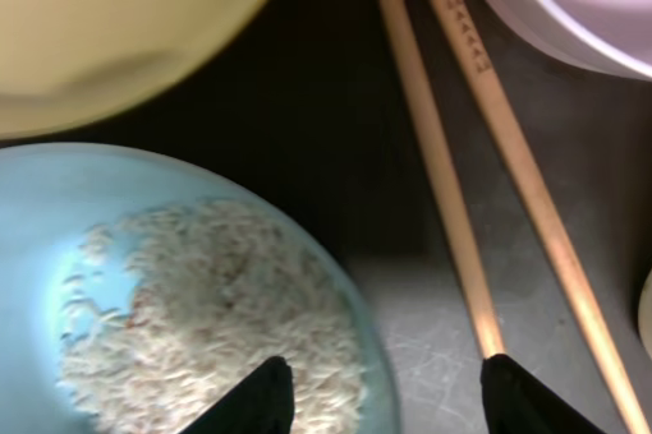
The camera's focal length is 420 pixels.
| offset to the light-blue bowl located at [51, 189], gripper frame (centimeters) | 8.7 left / 3.4 up / 3.1 forward |
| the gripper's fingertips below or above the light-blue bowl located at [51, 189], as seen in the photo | below |
